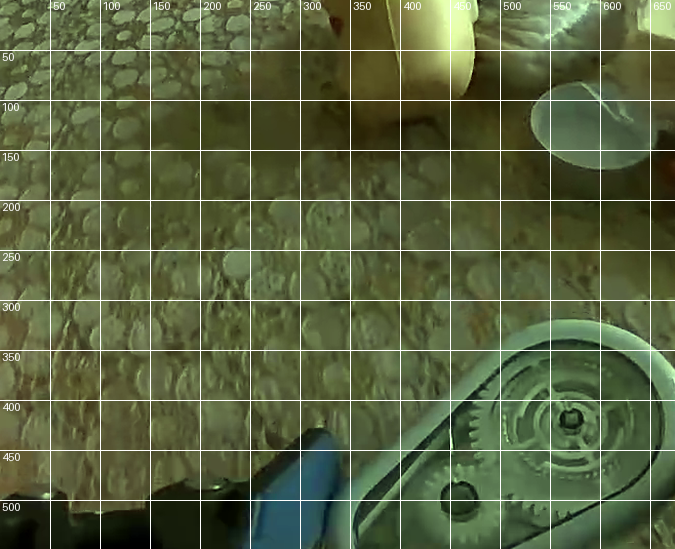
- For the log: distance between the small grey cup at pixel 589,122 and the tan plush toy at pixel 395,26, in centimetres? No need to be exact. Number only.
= 7
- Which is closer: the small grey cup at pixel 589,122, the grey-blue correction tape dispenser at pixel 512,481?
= grey-blue correction tape dispenser
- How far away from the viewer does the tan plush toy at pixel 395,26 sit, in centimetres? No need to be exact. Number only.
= 22
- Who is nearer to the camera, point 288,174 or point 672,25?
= point 672,25
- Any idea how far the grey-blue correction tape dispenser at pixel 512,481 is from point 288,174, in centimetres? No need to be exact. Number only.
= 14
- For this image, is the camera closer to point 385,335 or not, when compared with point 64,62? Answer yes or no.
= yes
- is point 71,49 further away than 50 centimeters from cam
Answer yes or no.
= no
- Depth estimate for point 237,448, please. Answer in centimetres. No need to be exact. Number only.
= 19
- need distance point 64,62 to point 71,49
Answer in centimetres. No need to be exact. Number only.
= 1
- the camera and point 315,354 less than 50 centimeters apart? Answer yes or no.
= yes
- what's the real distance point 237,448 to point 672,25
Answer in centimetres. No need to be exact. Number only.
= 17
